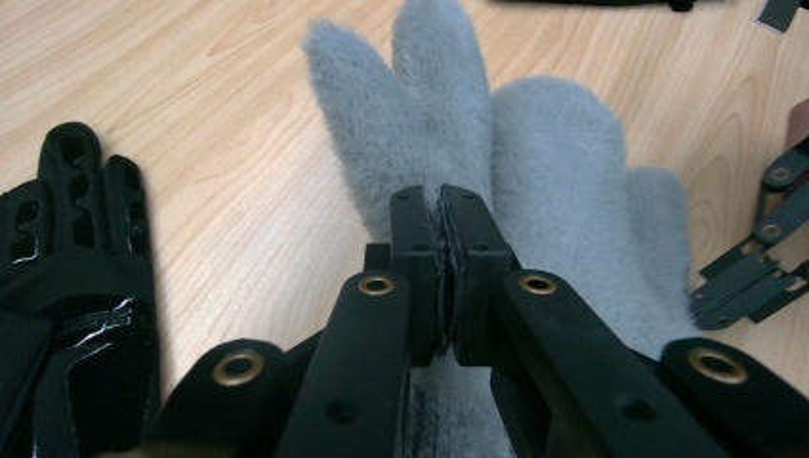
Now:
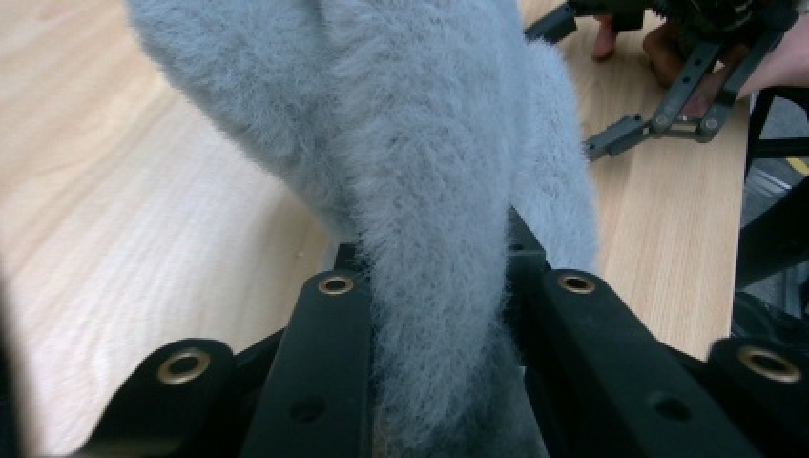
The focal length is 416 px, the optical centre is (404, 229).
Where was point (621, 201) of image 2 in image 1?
hidden
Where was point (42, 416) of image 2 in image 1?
hidden
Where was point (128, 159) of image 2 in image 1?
[266, 172]
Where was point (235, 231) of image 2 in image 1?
[353, 244]
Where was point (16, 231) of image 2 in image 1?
[174, 229]
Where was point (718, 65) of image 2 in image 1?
out of view
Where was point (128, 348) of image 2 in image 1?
hidden
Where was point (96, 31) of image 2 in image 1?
[249, 63]
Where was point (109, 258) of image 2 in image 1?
[243, 259]
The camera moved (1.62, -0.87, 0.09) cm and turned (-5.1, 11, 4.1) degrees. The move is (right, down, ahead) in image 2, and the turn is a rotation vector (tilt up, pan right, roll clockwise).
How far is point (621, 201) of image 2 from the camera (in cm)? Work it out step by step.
Match in image 1: hidden, so can't triangulate
Estimated depth ≈ 25.8 cm
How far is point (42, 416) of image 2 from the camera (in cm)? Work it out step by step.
Match in image 1: hidden, so can't triangulate
Estimated depth ≈ 15.8 cm
